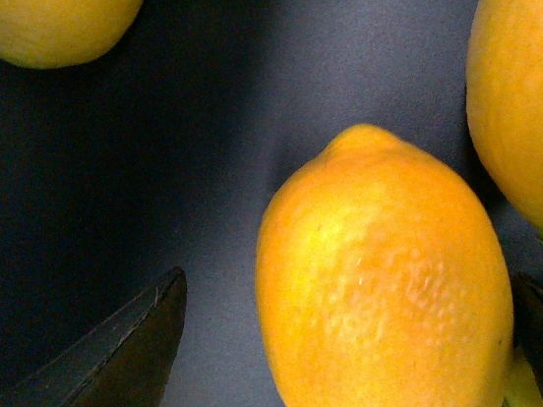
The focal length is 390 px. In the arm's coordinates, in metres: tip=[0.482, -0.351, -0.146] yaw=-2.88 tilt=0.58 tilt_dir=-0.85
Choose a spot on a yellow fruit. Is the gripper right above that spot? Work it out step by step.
Yellow fruit: pixel (384, 294)
Where the gripper would land: (345, 284)
Gap right in the picture ≈ 0.013 m
Gap up in the picture ≈ 0.005 m (measured parallel to the ground, though from here the point appears below the landing spot)
Picture right, in the arm's axes = (cos(yaw), sin(yaw)) = (cos(-2.88), sin(-2.88)) = (-0.966, -0.259)
Picture up, in the arm's axes = (-sin(yaw), cos(yaw)) = (0.259, -0.966)
Move = gap right · picture right + gap up · picture up = 0.013 · (-0.966, -0.259) + 0.005 · (0.259, -0.966) = (-0.011, -0.008) m
New position = tip + move = (0.482, -0.351) + (-0.011, -0.008) = (0.471, -0.359) m
Length of the move = √((-0.011)² + (-0.008)²) = 0.014 m
Lined up (within 0.02 m)? 0.014 < 0.02, so yes
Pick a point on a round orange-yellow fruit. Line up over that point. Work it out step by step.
Round orange-yellow fruit: pixel (69, 7)
Where the gripper would land: (345, 284)
Gap right in the picture ≈ -0.074 m
Gap up in the picture ≈ 0.072 m
Picture right, in the arm's axes = (cos(yaw), sin(yaw)) = (cos(-2.88), sin(-2.88)) = (-0.966, -0.259)
Picture up, in the arm's axes = (-sin(yaw), cos(yaw)) = (0.259, -0.966)
Move = gap right · picture right + gap up · picture up = -0.074 · (-0.966, -0.259) + 0.072 · (0.259, -0.966) = (0.090, -0.050) m
New position = tip + move = (0.482, -0.351) + (0.090, -0.050) = (0.572, -0.401) m
Length of the move = √(0.090² + (-0.050)²) = 0.103 m
Already lined up (within 0.02 m)? 0.103 ≥ 0.02, so no
